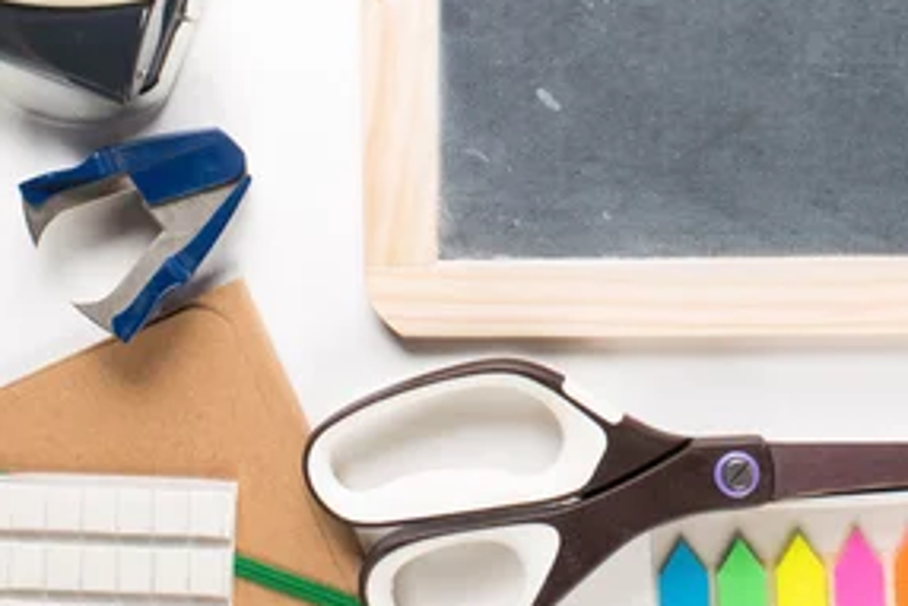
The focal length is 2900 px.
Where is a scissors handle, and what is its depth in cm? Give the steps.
Location: (471, 445)
Endpoints: (306, 464), (684, 439)
Apparent size = √((684 − 306)² + (464 − 439)²) = 379 px
True size ≈ 9.2 cm
Distance from the camera = focal length × true size / apparent size = 2900 × 9.2 / 379 = 70.4 cm
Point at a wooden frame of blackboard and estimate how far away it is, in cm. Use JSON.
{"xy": [874, 283], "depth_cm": 71.0}
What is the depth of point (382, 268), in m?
0.710
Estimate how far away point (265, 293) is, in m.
0.718
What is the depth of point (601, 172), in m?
0.711
